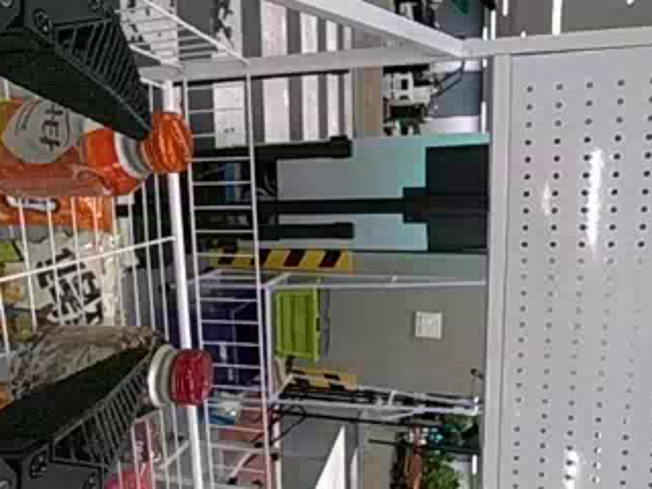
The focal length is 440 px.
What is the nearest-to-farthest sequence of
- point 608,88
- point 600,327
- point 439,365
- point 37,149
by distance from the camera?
point 37,149 → point 608,88 → point 600,327 → point 439,365

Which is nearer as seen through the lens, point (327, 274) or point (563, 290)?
point (563, 290)

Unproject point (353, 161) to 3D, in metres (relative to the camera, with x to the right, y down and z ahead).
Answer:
(0.134, -0.403, 2.152)

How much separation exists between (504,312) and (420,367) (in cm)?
180.9

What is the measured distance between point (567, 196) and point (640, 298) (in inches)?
4.57

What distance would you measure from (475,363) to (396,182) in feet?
3.050

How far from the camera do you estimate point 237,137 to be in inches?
79.08

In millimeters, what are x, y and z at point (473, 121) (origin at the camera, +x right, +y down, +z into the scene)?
(2042, -1707, 6086)

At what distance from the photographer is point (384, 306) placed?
2.157 metres

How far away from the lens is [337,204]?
1.389m

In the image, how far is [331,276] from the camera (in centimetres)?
215.5

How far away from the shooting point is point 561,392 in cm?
43.3

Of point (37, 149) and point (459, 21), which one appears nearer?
point (37, 149)

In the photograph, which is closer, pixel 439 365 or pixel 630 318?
pixel 630 318

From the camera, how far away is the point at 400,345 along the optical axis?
2154 millimetres

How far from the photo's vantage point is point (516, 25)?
556.8cm

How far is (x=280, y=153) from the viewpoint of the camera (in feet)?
5.558

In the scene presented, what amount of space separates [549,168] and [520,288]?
0.115 metres

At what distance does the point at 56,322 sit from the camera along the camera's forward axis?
477 mm

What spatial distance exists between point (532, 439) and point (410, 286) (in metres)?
1.668

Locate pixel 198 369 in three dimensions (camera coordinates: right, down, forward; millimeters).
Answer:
(-88, 87, 304)

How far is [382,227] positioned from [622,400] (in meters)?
1.743

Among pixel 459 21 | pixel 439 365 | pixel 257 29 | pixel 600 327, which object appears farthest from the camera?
pixel 459 21
